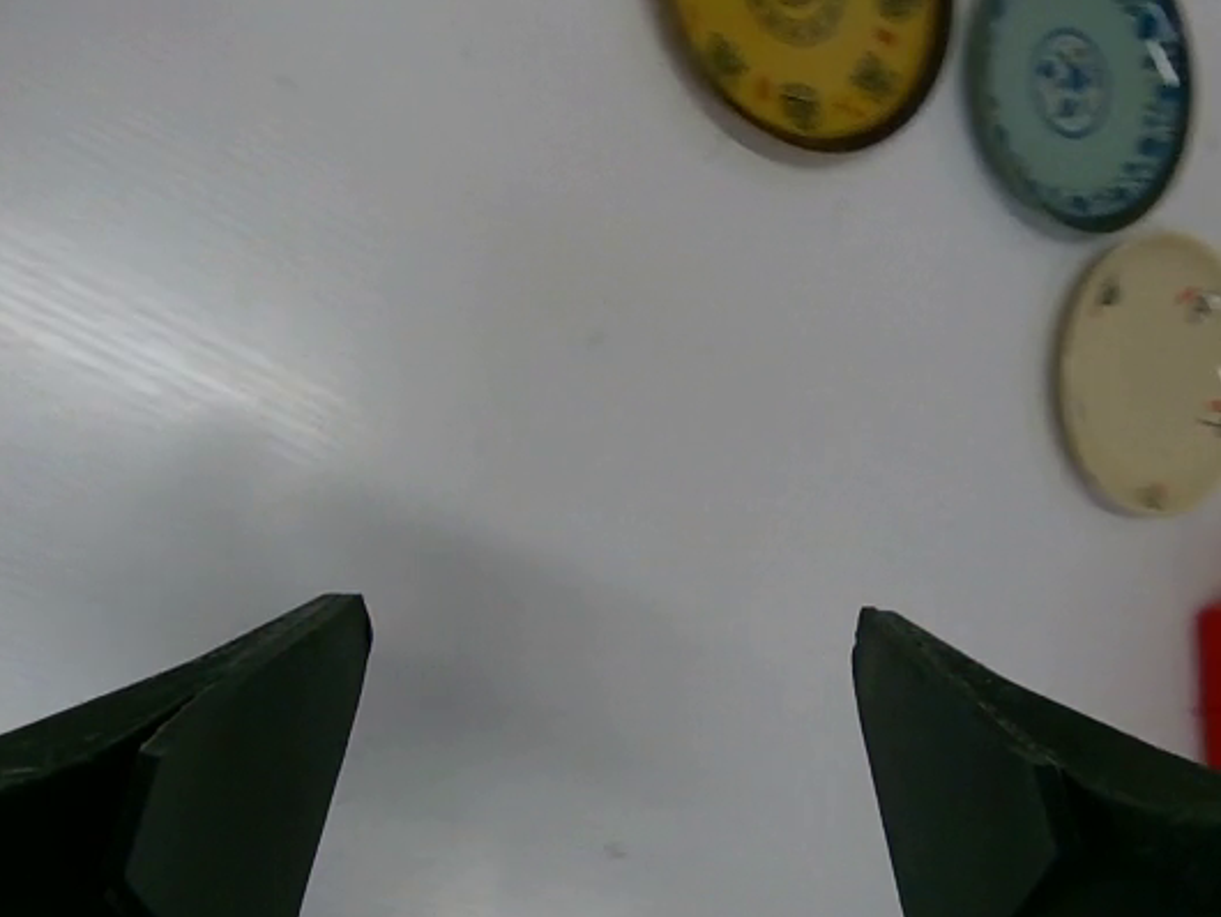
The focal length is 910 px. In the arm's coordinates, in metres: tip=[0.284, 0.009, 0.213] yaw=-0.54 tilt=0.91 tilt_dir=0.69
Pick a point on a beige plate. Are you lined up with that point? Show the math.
Beige plate: at (1159, 349)
Where the gripper would land, going straight down: (407, 540)
Gap right in the picture ~ 0.389 m
Gap up in the picture ~ 0.096 m
Picture right, in the arm's axes = (cos(yaw), sin(yaw)) = (cos(-0.54), sin(-0.54)) = (0.858, -0.514)
Picture up, in the arm's axes = (-sin(yaw), cos(yaw)) = (0.514, 0.858)
Move = gap right * picture right + gap up * picture up = 0.389 * (0.858, -0.514) + 0.096 * (0.514, 0.858) = (0.383, -0.118) m
Target = tip + move = (0.284, 0.009) + (0.383, -0.118) = (0.667, -0.109) m
Length of the move = sqrt(0.383**2 + (-0.118)**2) = 0.401 m
Lined up (within 0.02 m)? 0.401 >= 0.02, so no
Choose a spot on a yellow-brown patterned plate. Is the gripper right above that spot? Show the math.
Yellow-brown patterned plate: at (821, 49)
Where the gripper would land, going straight down: (407, 540)
Gap right in the picture ~ 0.172 m
Gap up in the picture ~ 0.208 m
Picture right, in the arm's axes = (cos(yaw), sin(yaw)) = (cos(-0.54), sin(-0.54)) = (0.858, -0.514)
Picture up, in the arm's axes = (-sin(yaw), cos(yaw)) = (0.514, 0.858)
Move = gap right * picture right + gap up * picture up = 0.172 * (0.858, -0.514) + 0.208 * (0.514, 0.858) = (0.254, 0.090) m
Target = tip + move = (0.284, 0.009) + (0.254, 0.090) = (0.538, 0.099) m
Length of the move = sqrt(0.254**2 + 0.090**2) = 0.269 m
Lined up (within 0.02 m)? 0.269 >= 0.02, so no
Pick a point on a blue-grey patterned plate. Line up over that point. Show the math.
Blue-grey patterned plate: at (1079, 44)
Where the gripper would land, going straight down: (407, 540)
Gap right in the picture ~ 0.320 m
Gap up in the picture ~ 0.238 m
Picture right, in the arm's axes = (cos(yaw), sin(yaw)) = (cos(-0.54), sin(-0.54)) = (0.858, -0.514)
Picture up, in the arm's axes = (-sin(yaw), cos(yaw)) = (0.514, 0.858)
Move = gap right * picture right + gap up * picture up = 0.320 * (0.858, -0.514) + 0.238 * (0.514, 0.858) = (0.397, 0.040) m
Target = tip + move = (0.284, 0.009) + (0.397, 0.040) = (0.681, 0.049) m
Length of the move = sqrt(0.397**2 + 0.040**2) = 0.399 m
Lined up already (within 0.02 m)? 0.399 >= 0.02, so no
